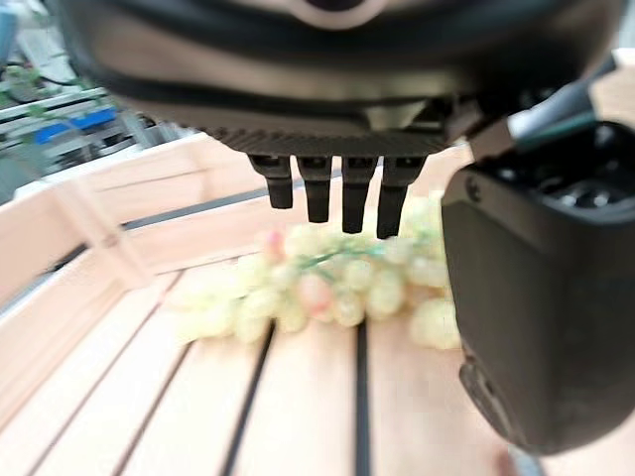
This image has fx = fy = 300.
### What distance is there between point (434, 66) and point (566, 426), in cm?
Close to 7.7 centimetres.

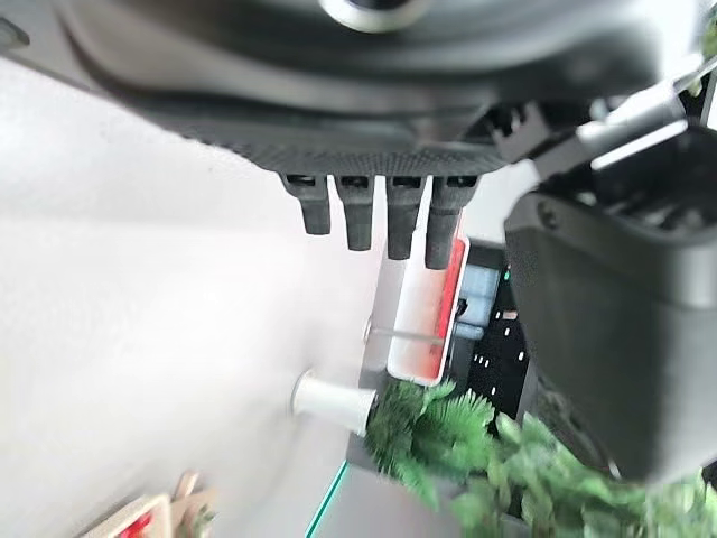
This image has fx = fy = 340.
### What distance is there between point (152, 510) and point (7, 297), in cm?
Close to 67.1 centimetres.

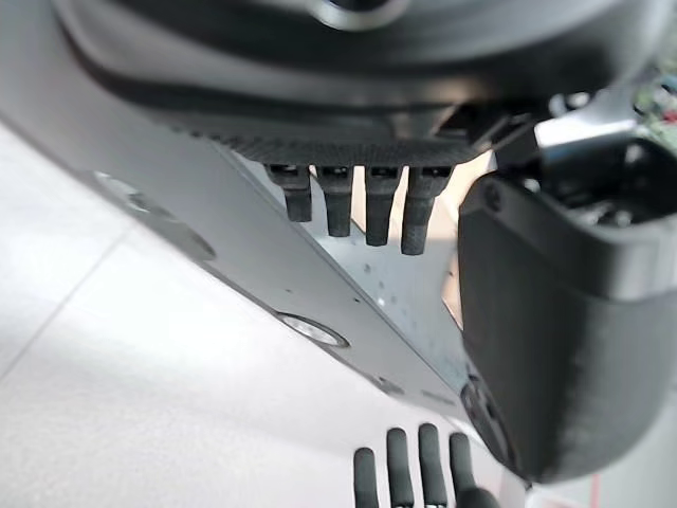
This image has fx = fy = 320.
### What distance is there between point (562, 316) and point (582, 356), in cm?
Close to 1.0 centimetres.

